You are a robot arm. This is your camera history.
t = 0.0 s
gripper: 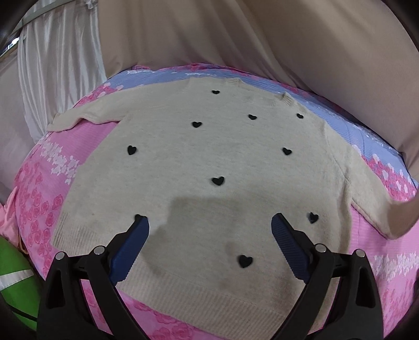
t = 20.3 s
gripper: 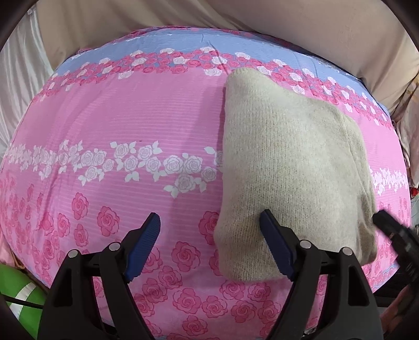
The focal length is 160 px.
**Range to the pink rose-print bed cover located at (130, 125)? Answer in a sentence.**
I'd estimate 217 mm.

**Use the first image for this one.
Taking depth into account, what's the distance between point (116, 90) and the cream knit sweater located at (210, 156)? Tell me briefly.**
About 427 mm apart.

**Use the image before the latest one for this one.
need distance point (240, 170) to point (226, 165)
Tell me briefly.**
Straight line: 23 mm.

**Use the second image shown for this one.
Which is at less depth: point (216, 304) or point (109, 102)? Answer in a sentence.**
I'd say point (216, 304).

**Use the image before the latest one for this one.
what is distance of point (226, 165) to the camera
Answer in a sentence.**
It's 249 mm away.

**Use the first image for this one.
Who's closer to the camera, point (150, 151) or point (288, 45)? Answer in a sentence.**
I'd say point (150, 151).

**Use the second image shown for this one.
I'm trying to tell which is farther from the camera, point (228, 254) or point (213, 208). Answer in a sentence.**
It would be point (213, 208).

